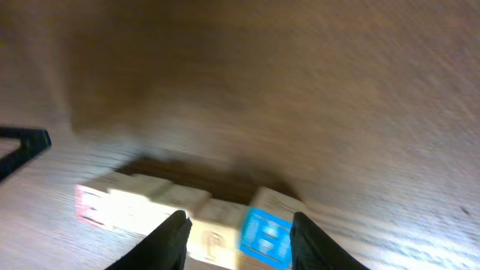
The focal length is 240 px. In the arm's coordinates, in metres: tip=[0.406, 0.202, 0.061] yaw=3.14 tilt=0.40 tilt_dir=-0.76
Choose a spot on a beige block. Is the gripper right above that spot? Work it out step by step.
Beige block: at (132, 195)
Going straight down, the gripper lands at: (268, 171)
Offset right in the picture ≈ -0.084 m
Offset up in the picture ≈ -0.015 m
Picture right, in the arm's axes = (cos(yaw), sin(yaw)) = (cos(3.14), sin(3.14)) = (-1.000, 0.002)
Picture up, in the arm's axes = (-sin(yaw), cos(yaw)) = (-0.002, -1.000)
Move = offset right × picture right + offset up × picture up = -0.084 × (-1.000, 0.002) + (-0.015) × (-0.002, -1.000) = (0.084, 0.015) m
Goal = tip + move = (0.406, 0.202) + (0.084, 0.015) = (0.490, 0.217) m
Length of the move = √(0.084² + 0.015²) = 0.085 m
Lined up (within 0.02 m)? 0.085 ≥ 0.02, so no
